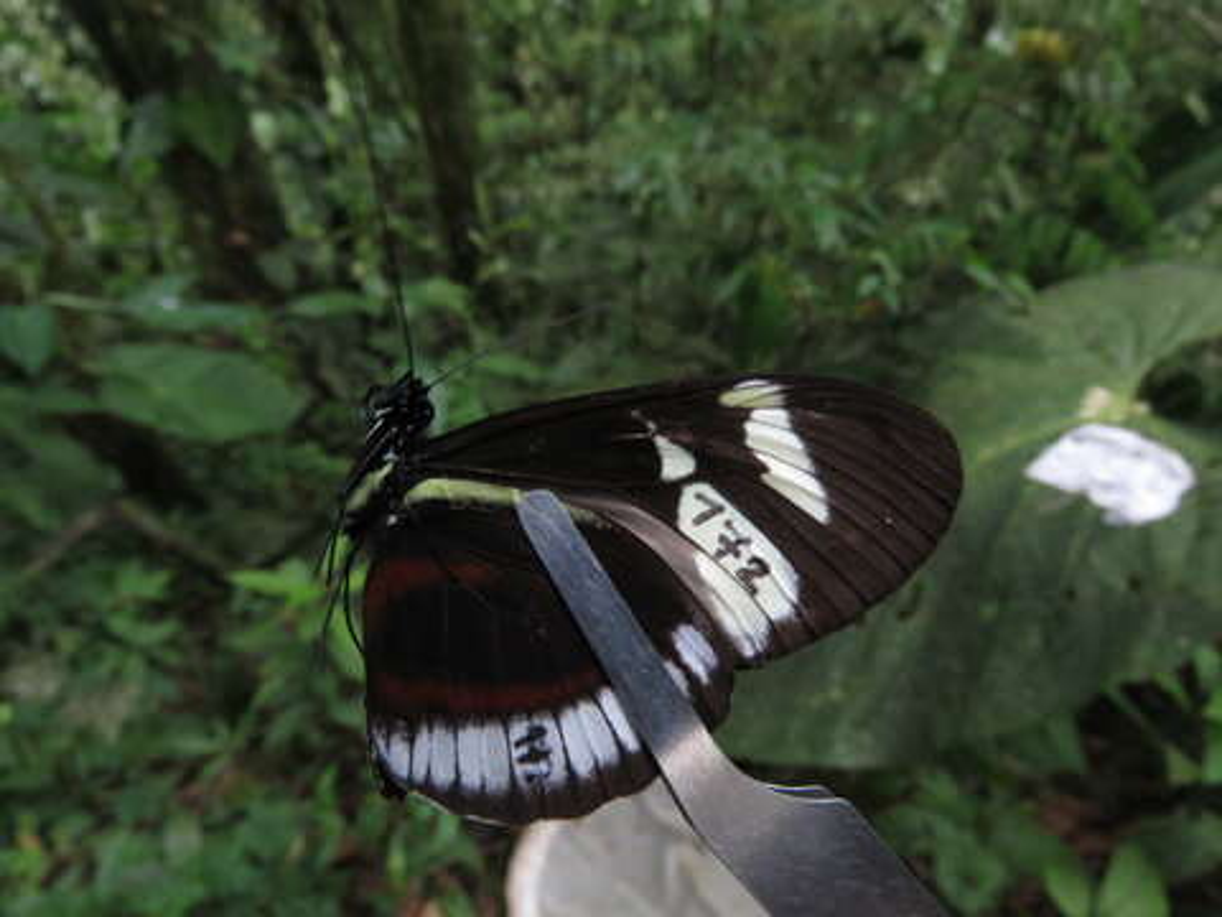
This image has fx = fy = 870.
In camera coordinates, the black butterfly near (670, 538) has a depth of 60 mm.
